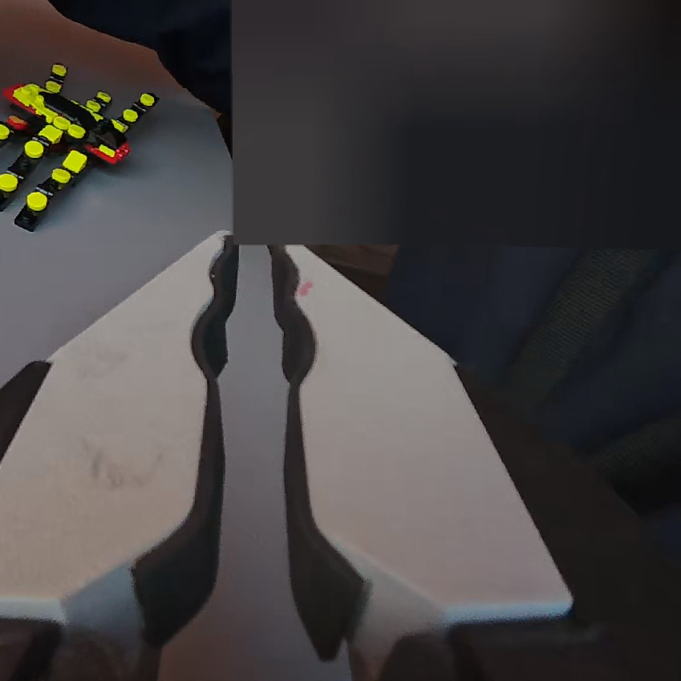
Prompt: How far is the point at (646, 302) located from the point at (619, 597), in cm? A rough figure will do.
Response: 20

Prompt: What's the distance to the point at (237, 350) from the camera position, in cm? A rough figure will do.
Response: 27

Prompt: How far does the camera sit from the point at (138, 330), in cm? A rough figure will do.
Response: 10

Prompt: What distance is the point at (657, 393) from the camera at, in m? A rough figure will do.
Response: 0.24

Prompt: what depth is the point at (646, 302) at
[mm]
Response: 248

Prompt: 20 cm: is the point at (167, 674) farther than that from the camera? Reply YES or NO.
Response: NO

